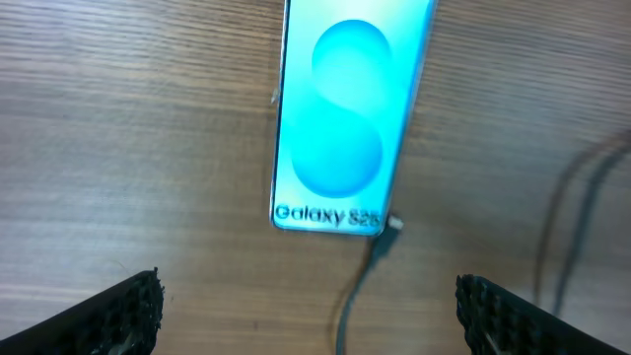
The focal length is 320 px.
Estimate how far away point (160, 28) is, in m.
0.156
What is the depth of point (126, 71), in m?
0.163
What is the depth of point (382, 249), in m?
0.218
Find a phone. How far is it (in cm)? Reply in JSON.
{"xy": [353, 39], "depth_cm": 15.6}
